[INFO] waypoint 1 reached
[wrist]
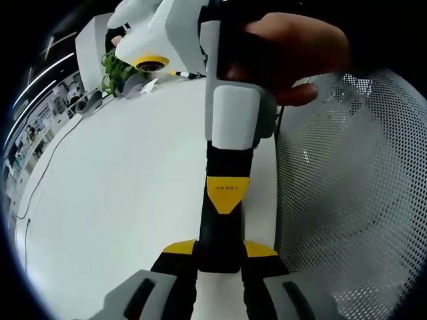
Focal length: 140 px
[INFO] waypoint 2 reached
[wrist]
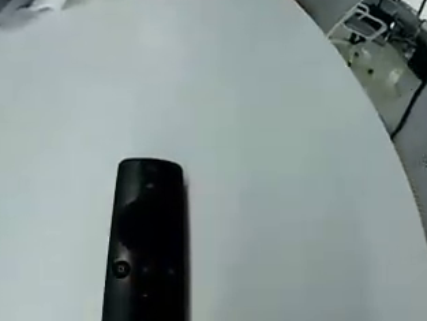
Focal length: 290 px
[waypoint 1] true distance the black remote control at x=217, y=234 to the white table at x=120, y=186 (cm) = 14.6
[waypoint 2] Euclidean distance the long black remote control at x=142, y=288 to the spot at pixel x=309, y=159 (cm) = 15.1
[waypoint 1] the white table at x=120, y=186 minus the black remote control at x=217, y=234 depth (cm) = 4.9
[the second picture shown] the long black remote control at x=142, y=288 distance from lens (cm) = 10.7
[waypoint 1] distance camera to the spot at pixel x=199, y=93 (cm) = 35.2
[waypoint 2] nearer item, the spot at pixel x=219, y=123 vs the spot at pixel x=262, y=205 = spot at pixel x=262, y=205
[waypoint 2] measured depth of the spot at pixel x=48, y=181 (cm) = 15.1
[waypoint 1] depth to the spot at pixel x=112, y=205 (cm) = 13.9
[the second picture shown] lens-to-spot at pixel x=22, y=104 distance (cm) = 19.4
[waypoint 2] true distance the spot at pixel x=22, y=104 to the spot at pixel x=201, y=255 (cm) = 18.3
